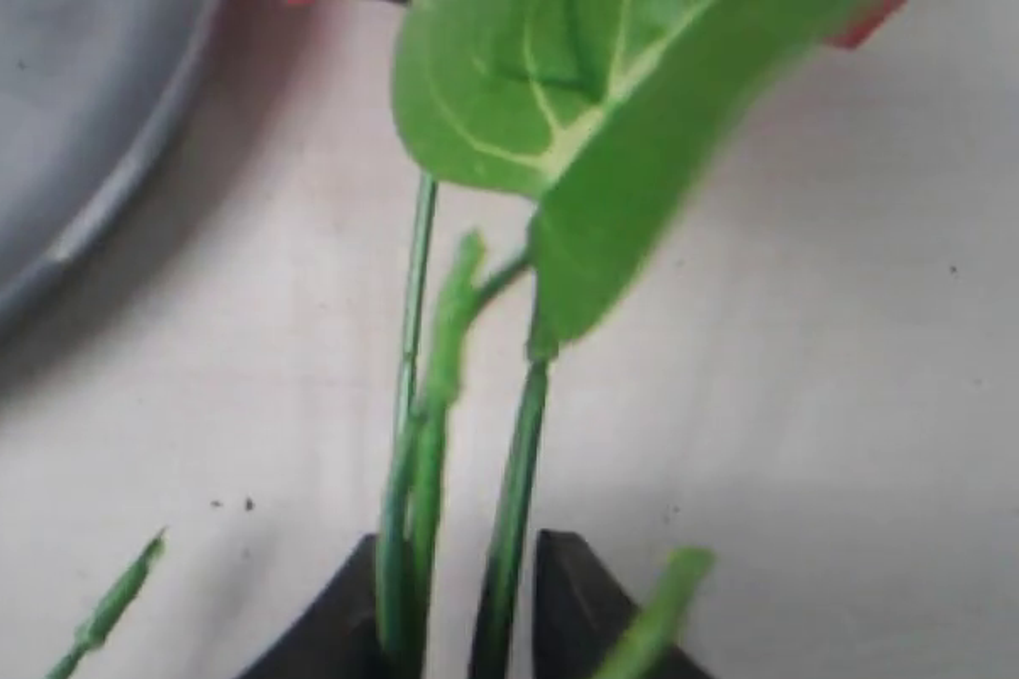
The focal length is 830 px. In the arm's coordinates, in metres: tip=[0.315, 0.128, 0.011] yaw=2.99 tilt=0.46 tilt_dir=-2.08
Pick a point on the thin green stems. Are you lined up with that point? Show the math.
Thin green stems: pixel (503, 510)
Going straight down, the gripper lands at: (436, 557)
Gap right in the picture ≈ 0.012 m
Gap up in the picture ≈ 0.008 m
Picture right, in the arm's axes = (cos(yaw), sin(yaw)) = (cos(2.99), sin(2.99)) = (-0.989, 0.151)
Picture up, in the arm's axes = (-sin(yaw), cos(yaw)) = (-0.151, -0.989)
Move = gap right * picture right + gap up * picture up = 0.012 * (-0.989, 0.151) + 0.008 * (-0.151, -0.989) = (-0.013, -0.006) m
New position = tip + move = (0.315, 0.128) + (-0.013, -0.006) = (0.302, 0.122) m
Length of the move = sqrt((-0.013)^2 + (-0.006)^2) = 0.014 m
Lined up (within 0.02 m)? 0.014 < 0.02, so yes
